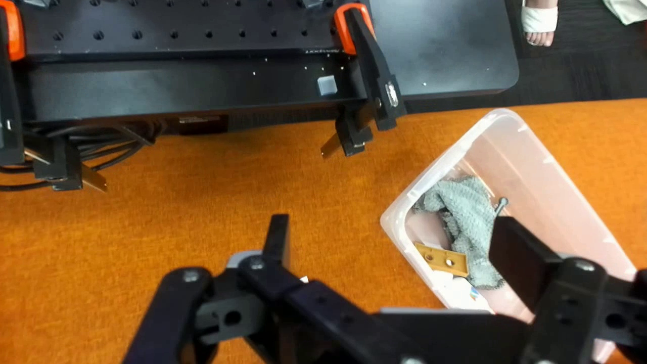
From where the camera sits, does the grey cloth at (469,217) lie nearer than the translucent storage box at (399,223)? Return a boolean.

false

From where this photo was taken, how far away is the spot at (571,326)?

about 8.4cm

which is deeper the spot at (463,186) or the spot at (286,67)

the spot at (463,186)

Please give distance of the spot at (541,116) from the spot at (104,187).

about 76.1cm

